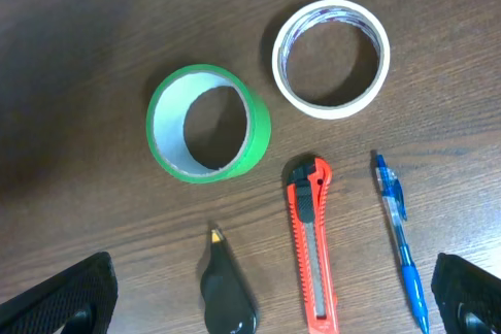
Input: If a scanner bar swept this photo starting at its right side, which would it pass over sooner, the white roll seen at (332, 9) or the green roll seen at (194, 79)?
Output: The white roll
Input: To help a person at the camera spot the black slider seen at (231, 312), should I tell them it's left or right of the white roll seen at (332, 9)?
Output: Left
